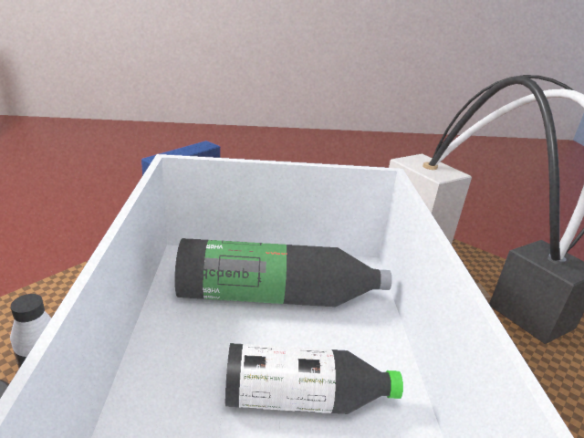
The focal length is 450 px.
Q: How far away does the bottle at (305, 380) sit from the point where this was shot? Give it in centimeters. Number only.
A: 48.4
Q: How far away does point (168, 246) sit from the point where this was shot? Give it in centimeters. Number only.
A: 78.7
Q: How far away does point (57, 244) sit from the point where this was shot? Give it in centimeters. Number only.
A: 183.5
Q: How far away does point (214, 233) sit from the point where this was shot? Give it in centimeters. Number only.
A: 78.3
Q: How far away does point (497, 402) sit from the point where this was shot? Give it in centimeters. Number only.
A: 40.5
